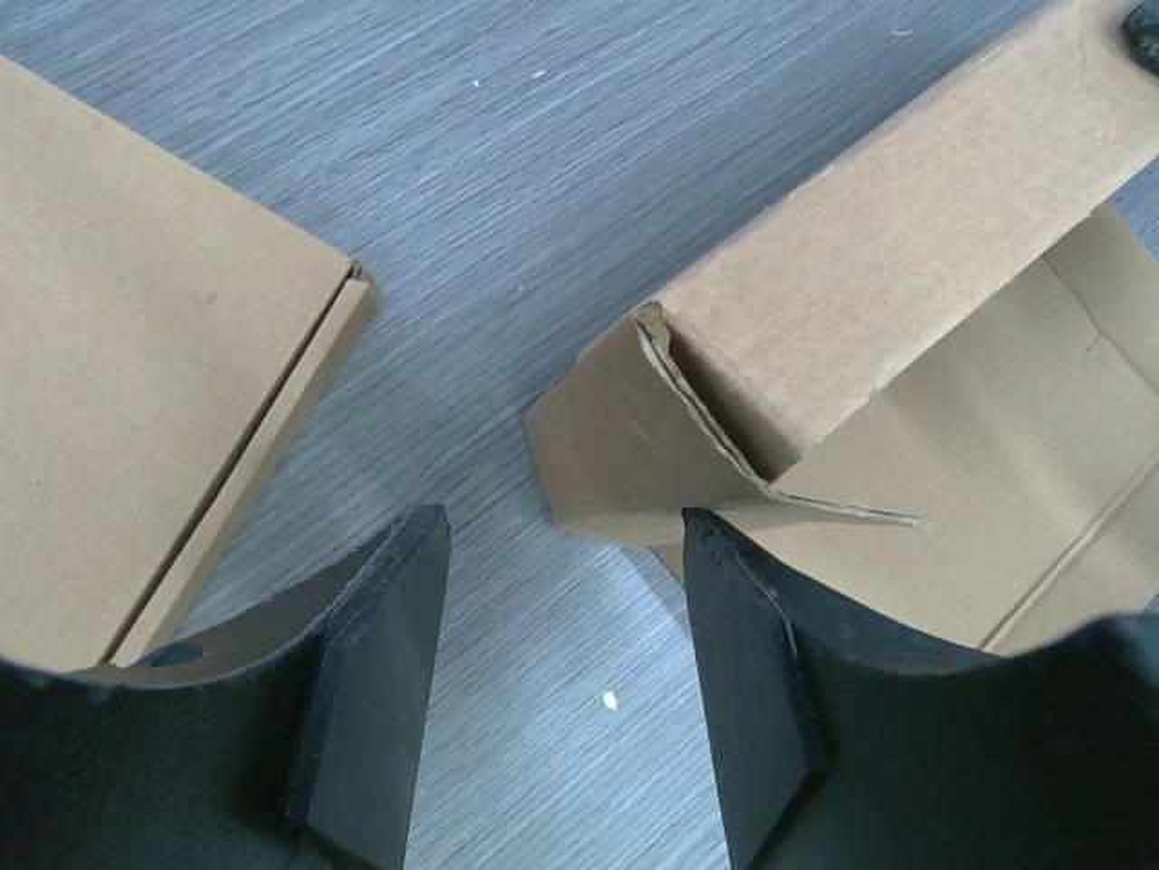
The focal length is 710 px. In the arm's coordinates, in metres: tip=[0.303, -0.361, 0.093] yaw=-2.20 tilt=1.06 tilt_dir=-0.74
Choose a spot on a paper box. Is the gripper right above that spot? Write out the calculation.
Paper box: pixel (911, 327)
Spot straight below the gripper: (523, 536)
Error right in the image ≈ 0.038 m
Error up in the image ≈ 0.024 m
Image right, in the arm's axes = (cos(yaw), sin(yaw)) = (cos(-2.20), sin(-2.20)) = (-0.589, -0.808)
Image up, in the arm's axes = (-sin(yaw), cos(yaw)) = (0.808, -0.589)
Move = error right · image right + error up · image up = 0.038 · (-0.589, -0.808) + 0.024 · (0.808, -0.589) = (-0.003, -0.045) m
Target = tip + move = (0.303, -0.361) + (-0.003, -0.045) = (0.300, -0.406) m
Length of the move = √((-0.003)² + (-0.045)²) = 0.045 m
Lined up (within 0.02 m)? 0.045 ≥ 0.02, so no
